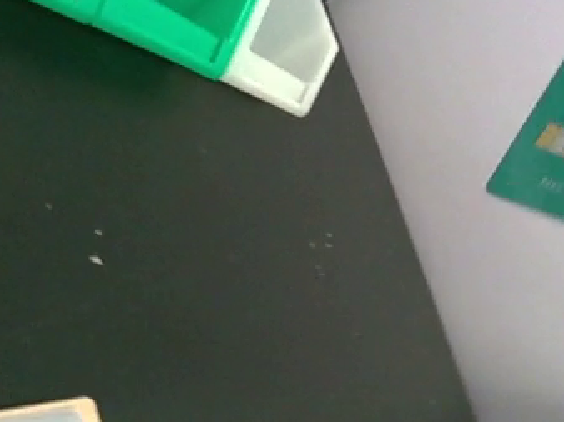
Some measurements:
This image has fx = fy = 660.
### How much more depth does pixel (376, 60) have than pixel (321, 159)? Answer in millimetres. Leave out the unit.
258

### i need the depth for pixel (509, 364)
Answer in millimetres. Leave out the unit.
762

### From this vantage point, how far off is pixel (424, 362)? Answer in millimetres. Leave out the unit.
655

